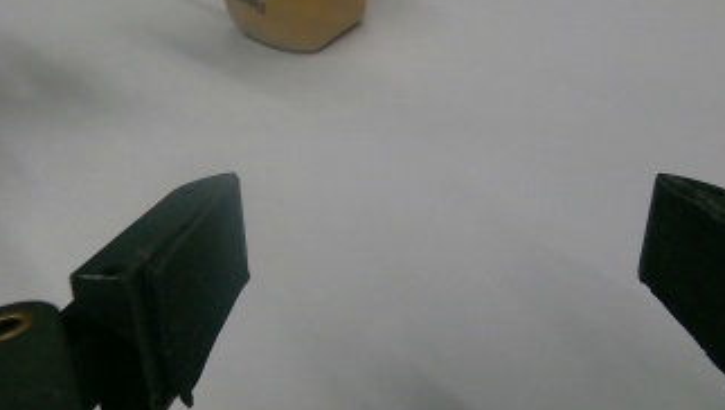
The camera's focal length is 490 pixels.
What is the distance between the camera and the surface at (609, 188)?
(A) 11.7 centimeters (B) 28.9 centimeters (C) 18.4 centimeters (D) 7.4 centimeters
C
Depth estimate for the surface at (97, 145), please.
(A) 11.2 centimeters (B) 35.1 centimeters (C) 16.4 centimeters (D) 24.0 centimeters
D
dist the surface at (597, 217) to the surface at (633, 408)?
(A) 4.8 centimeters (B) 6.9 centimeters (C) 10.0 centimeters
B
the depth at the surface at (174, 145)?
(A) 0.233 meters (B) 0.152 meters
A
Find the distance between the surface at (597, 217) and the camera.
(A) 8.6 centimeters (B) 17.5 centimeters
B
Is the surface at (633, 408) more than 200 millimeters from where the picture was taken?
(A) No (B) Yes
A
